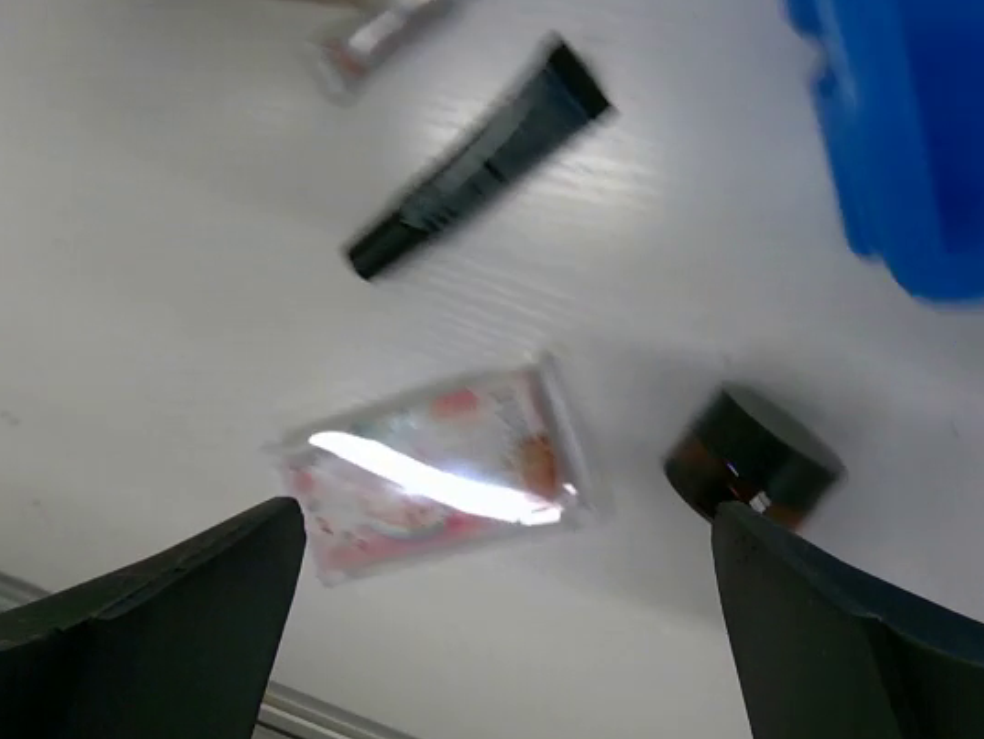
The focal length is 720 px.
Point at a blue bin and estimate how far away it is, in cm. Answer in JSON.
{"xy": [959, 98], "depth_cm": 19.7}
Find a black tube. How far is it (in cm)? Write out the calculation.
Location: (559, 99)
Edges: (390, 266), (586, 68)
Span in pixels = sqrt((586 - 390)^2 + (266 - 68)^2) = 279 px
Actual span ≈ 8.8 cm
Distance = focal length * actual span / span in pixels = 720 * 8.8 / 279 = 22.7 cm
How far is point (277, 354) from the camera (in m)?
0.273
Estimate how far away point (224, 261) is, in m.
0.267
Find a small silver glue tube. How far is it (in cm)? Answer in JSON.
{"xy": [347, 54], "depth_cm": 23.6}
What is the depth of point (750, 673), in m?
0.124
